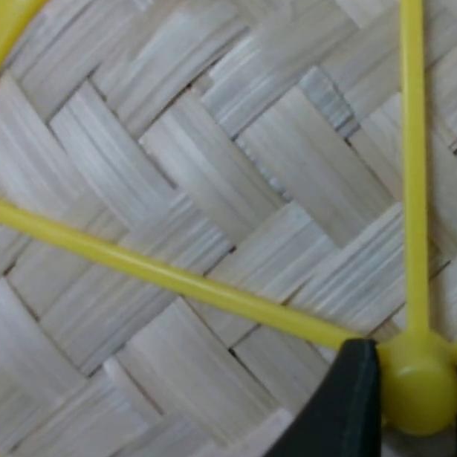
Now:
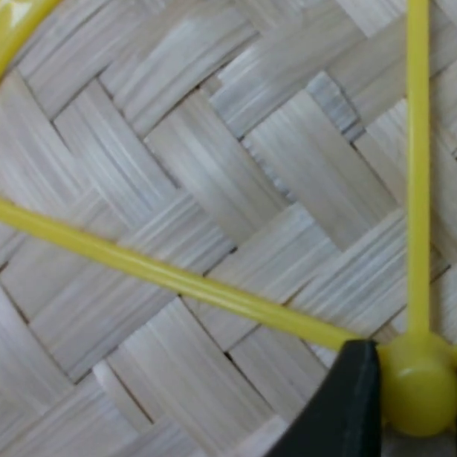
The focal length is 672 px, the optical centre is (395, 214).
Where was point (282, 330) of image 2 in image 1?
moved
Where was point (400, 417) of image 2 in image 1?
on the gripper
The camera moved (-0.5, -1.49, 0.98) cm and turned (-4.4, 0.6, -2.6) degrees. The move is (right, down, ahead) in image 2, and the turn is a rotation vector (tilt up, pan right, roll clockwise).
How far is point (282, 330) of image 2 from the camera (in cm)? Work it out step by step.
Same point in image 1: it moved, so can't triangulate
Estimated depth ~ 11.5 cm
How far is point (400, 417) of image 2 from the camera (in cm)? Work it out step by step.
Same point in image 1: it moves with the camera, so can't triangulate
Estimated depth ~ 10.4 cm
